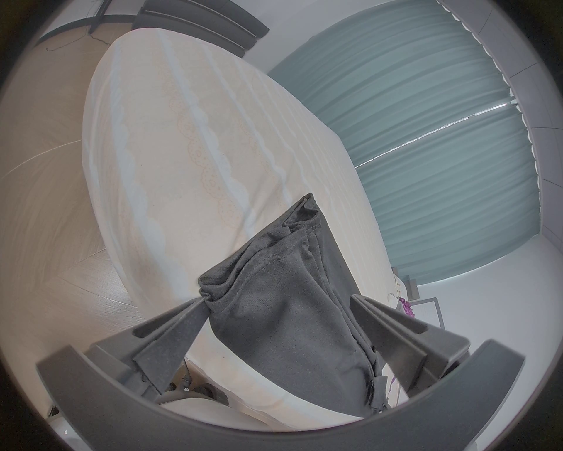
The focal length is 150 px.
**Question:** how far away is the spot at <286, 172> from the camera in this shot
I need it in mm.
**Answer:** 206

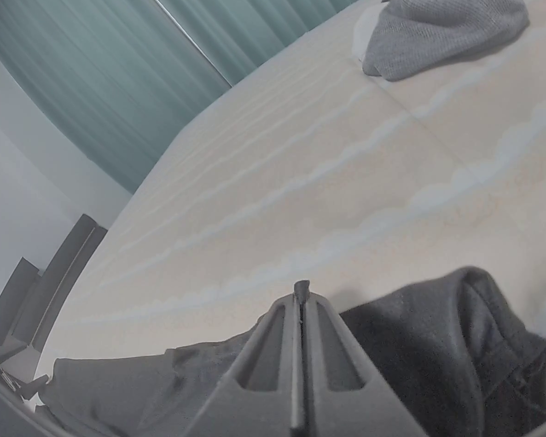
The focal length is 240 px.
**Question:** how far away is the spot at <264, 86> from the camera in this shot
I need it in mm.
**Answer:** 567

